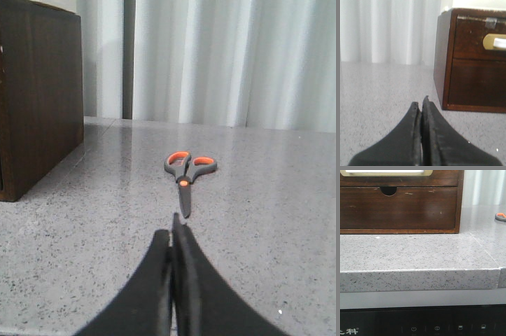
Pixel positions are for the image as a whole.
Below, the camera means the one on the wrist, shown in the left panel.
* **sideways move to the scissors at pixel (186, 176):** Right by 2 centimetres
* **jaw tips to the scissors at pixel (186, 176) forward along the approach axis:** 32 centimetres
